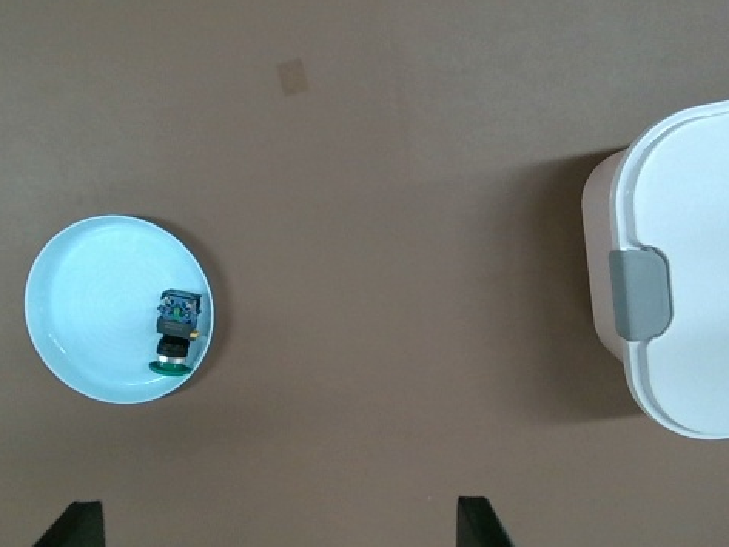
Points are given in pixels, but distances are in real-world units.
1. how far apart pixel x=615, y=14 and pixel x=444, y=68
I'd say 156 mm.
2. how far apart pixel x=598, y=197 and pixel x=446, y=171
I'd say 145 mm.
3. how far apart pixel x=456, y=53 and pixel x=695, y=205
I'd say 245 mm.
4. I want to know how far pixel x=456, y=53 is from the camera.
Looks like 546 mm.
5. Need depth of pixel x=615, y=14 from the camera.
545 mm or so.
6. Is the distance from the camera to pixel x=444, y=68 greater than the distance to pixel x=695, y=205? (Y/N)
Y
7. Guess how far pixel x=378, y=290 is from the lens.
Depth: 575 mm.
